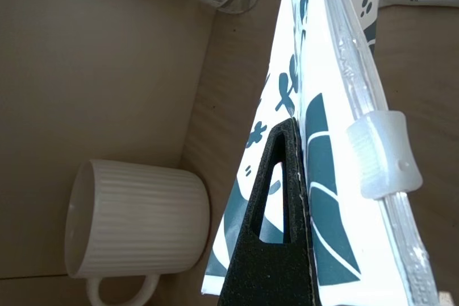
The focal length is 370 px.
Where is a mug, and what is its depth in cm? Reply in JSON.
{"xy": [138, 216], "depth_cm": 27.1}
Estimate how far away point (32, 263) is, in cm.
32.3
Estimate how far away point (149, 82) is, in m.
0.346
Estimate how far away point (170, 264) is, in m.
0.296
